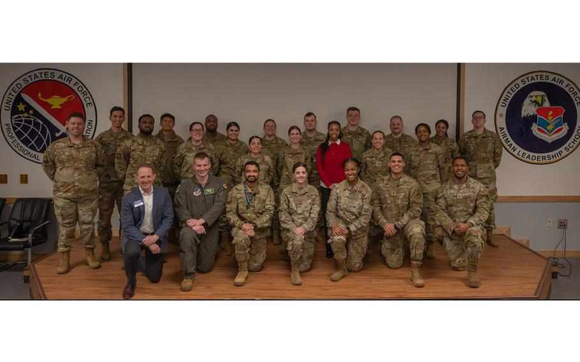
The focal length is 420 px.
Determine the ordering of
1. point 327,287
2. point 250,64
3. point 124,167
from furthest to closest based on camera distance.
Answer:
point 250,64 → point 124,167 → point 327,287

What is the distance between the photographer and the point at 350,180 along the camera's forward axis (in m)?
4.34

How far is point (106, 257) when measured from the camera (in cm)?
483

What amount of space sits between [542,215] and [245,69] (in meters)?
4.94

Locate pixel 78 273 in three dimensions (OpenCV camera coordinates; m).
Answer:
(-2.23, 0.98, 4.40)

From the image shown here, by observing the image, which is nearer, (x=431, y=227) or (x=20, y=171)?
(x=431, y=227)

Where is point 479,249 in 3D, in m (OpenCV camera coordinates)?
(1.82, 0.66, 4.02)

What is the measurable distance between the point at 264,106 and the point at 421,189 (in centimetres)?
256

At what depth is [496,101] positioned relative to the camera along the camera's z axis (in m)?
6.17

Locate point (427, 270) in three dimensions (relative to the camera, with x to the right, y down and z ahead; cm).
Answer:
(147, 96, 447)

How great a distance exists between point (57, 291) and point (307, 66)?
4250mm

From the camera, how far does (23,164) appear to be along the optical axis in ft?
20.4

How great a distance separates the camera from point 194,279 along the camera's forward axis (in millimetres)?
4156

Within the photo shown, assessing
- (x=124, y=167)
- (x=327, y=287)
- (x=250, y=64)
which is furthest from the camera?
(x=250, y=64)

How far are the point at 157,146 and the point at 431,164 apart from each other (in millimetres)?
3272

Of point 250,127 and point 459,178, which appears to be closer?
point 459,178

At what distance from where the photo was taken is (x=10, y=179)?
20.5ft

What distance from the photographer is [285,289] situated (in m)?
3.96

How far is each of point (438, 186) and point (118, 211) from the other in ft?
14.7

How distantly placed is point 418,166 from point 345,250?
1.68 m

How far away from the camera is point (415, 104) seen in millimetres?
6156

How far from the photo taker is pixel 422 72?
612 cm

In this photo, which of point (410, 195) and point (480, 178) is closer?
point (410, 195)
